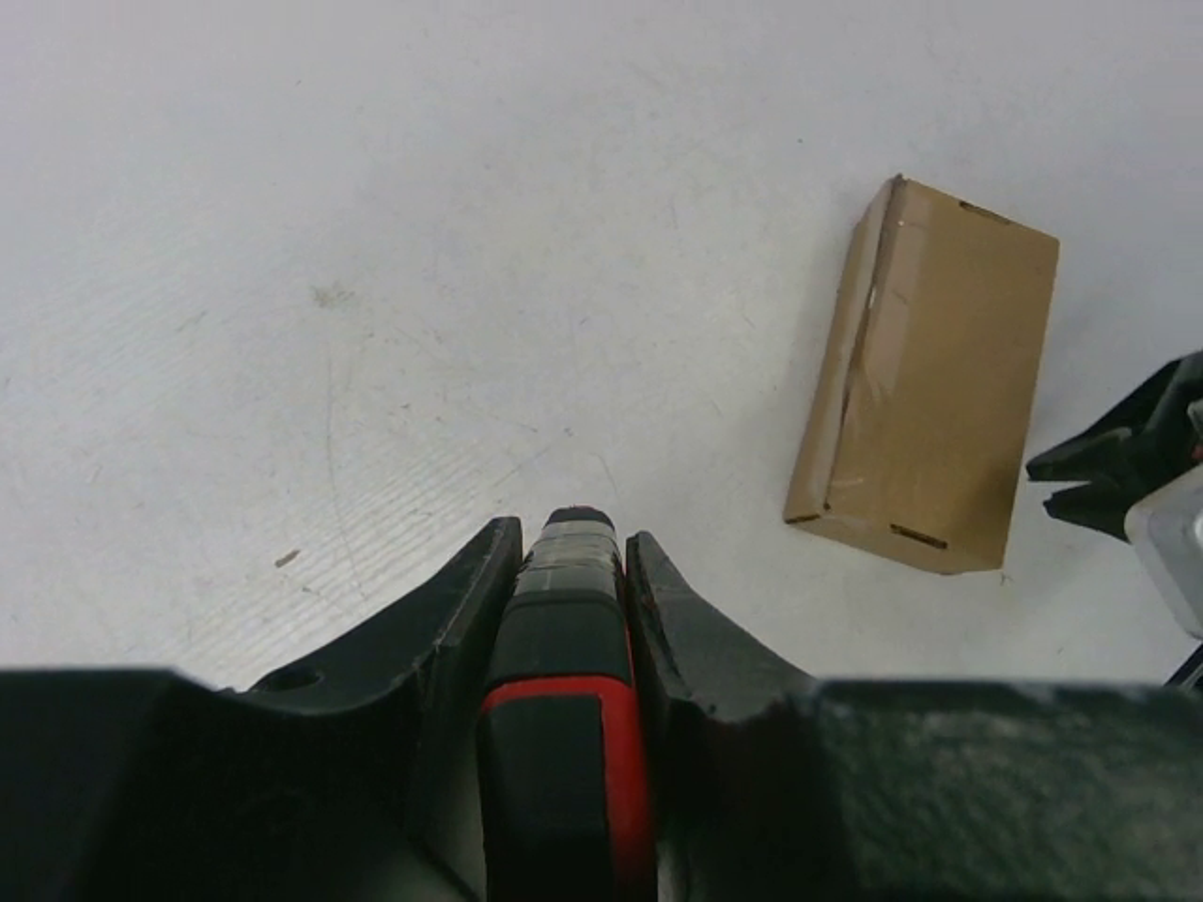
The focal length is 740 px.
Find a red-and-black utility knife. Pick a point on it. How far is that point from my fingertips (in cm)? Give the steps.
Where the fingertips would meet: at (572, 544), depth ≈ 14.9 cm
Red-and-black utility knife: at (566, 808), depth ≈ 7.3 cm
Ahead = object depth - fingertip depth = 7.3 - 14.9 = -7.6 cm
Right of the fingertips ≈ 0.2 cm
Down from the fingertips ≈ 1.8 cm
Distance = sqrt(ahead^2 + right^2 + down^2) = sqrt((-7.6)^2 + 0.2^2 + 1.8^2) = 7.8 cm
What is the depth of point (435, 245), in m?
0.38
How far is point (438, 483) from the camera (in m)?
0.36
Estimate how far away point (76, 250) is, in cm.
34.8
